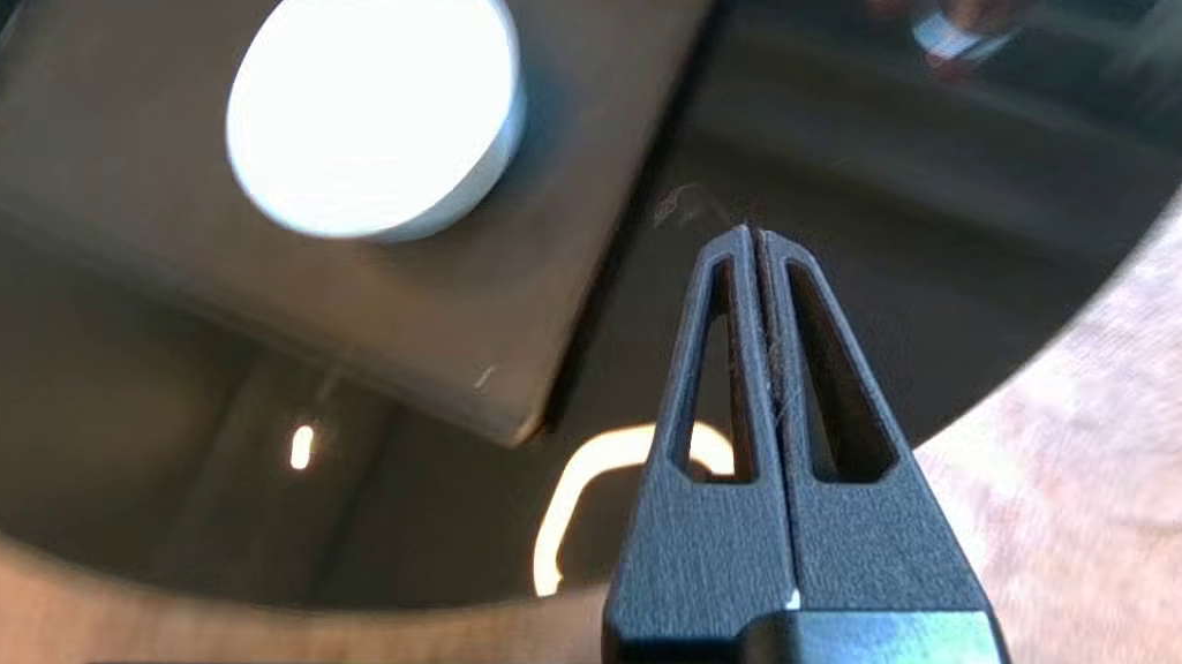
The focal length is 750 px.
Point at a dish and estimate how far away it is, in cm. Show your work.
Pixel: (376, 91)
Endpoints: (230, 93), (525, 93)
Apparent size = 525 - 230 = 295 px
True size ~ 12.9 cm
Depth = focal length * true size / apparent size = 750 * 12.9 / 295 = 32.8 cm
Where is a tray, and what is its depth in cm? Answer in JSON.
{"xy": [602, 91], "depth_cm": 35.0}
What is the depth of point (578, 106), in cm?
35.0
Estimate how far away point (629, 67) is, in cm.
35.1
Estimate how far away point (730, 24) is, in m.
0.355
